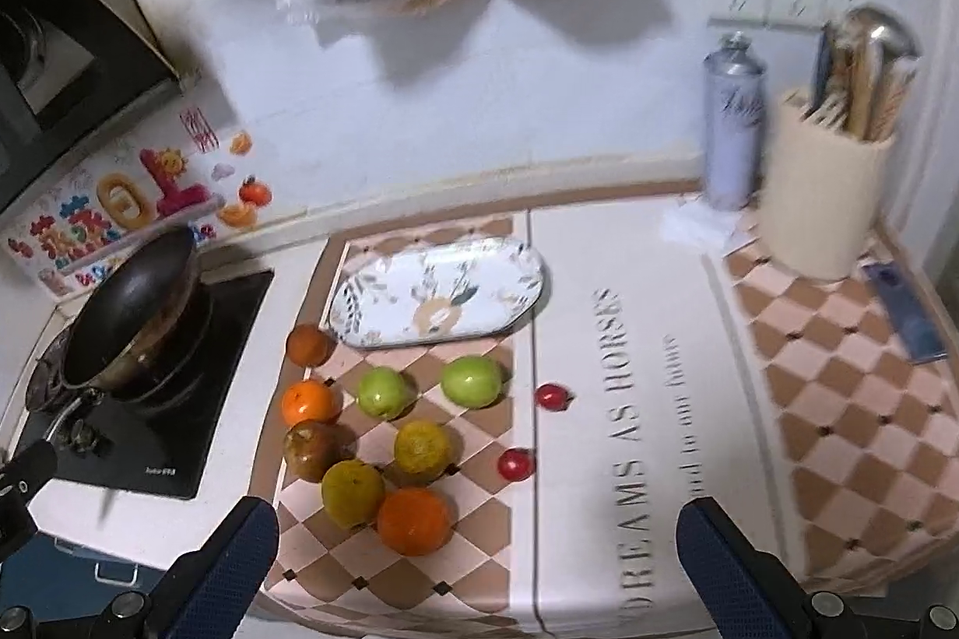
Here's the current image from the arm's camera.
1. I'm trying to figure out the layout here. Is the small red fruit located at 517,465 on the left or the right of the yellow fruit located at 353,489 in the photo?
Options: left | right
right
2. Is the apple located at 469,380 too wide to be grasped by fingers that can open only to 20 centimeters?
Options: Yes | No
No
3. Answer down or up: on screen, which way is the orange located at 412,521 from the apple located at 469,380?
Options: up | down
down
4. In the wrist camera's frame, what's the left/right, up/down and forward/back translation from the orange located at 412,521 to the yellow fruit located at 353,489?
Options: 5.8 centimeters right / 2.3 centimeters up / 1.6 centimeters forward | 5.8 centimeters left / 2.3 centimeters up / 1.6 centimeters forward | 5.8 centimeters right / 2.3 centimeters down / 1.6 centimeters forward | 5.8 centimeters left / 2.3 centimeters down / 1.6 centimeters forward
5.8 centimeters left / 2.3 centimeters up / 1.6 centimeters forward
